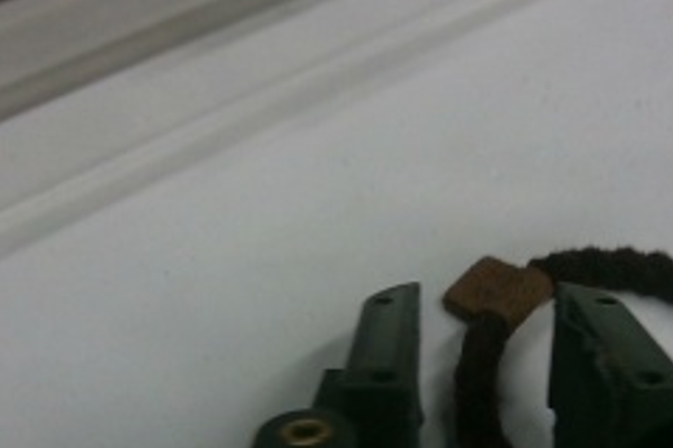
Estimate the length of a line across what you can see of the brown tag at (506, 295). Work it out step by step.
True size ~ 1.8 cm
Endpoints: (458, 283), (540, 304)
Apparent size = sqrt((540 - 458)**2 + (304 - 283)**2) = 85 px
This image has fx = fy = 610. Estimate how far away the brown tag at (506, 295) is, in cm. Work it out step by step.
Distance from the camera = focal length * true size / apparent size = 610 * 1.8 / 85 = 12.9 cm
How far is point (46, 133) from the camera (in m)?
0.150
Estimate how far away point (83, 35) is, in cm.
16.6
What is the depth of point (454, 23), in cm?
16.9
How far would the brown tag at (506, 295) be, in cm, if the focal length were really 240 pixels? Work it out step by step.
Distance from the camera = focal length * true size / apparent size = 240 * 1.8 / 85 = 5.1 cm
